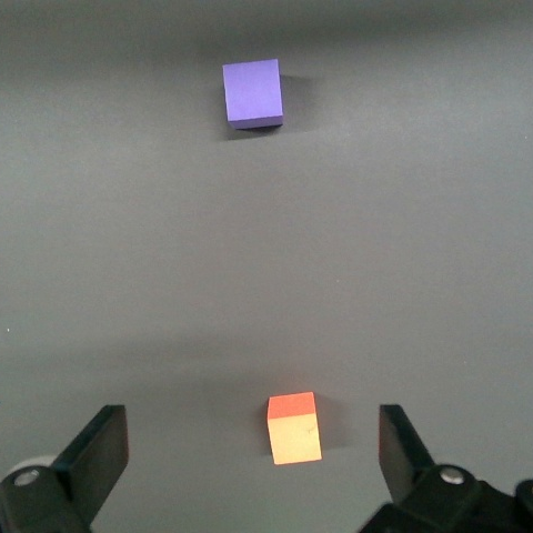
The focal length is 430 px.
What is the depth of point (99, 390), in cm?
59.6
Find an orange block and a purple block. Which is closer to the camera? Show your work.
Orange block: at (292, 426), depth ≈ 53.6 cm
Purple block: at (253, 91), depth ≈ 48.0 cm
Depths: 48.0 < 53.6
Answer: purple block
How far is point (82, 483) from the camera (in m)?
0.119
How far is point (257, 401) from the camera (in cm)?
59.0
